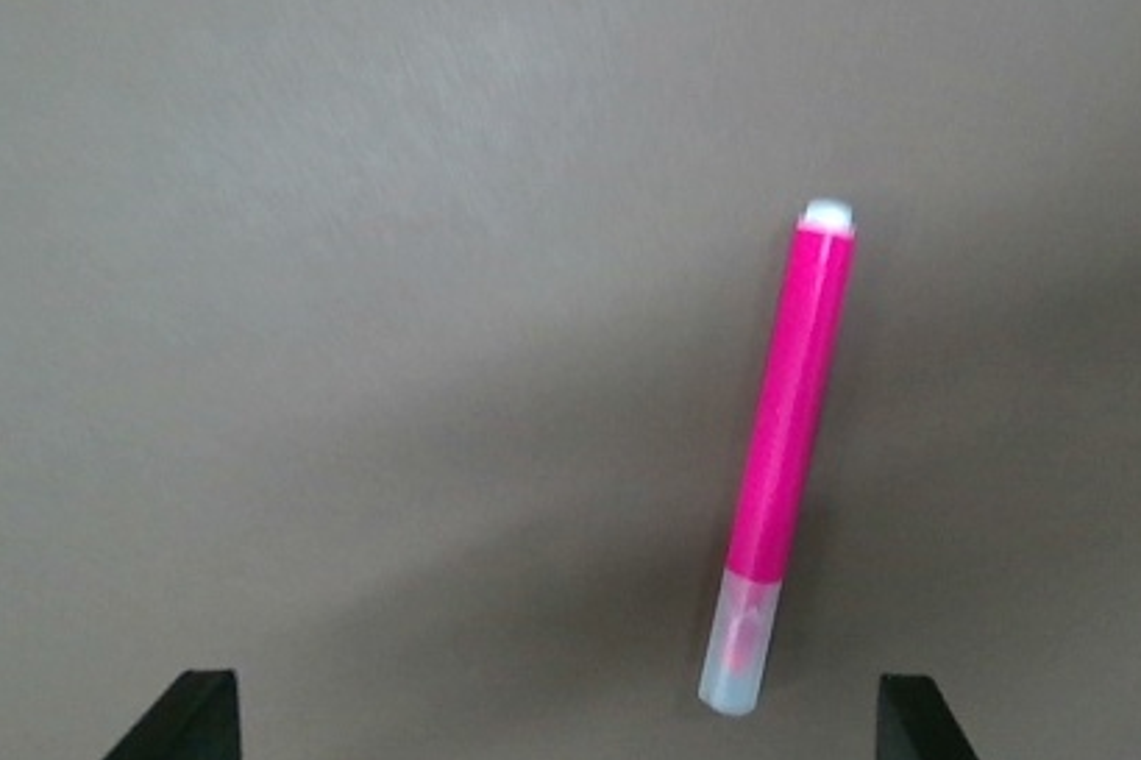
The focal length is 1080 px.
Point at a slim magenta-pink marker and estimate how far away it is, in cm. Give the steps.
Pixel: (816, 279)
Edge pixels: (726, 714), (831, 201)
Apparent span = sqrt((831 - 726)**2 + (714 - 201)**2) = 524 px
True span ~ 13.8 cm
Distance = focal length * true span / apparent span = 1080 * 13.8 / 524 = 28.4 cm
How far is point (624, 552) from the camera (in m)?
0.283
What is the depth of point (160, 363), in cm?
27.3
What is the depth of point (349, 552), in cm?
27.9
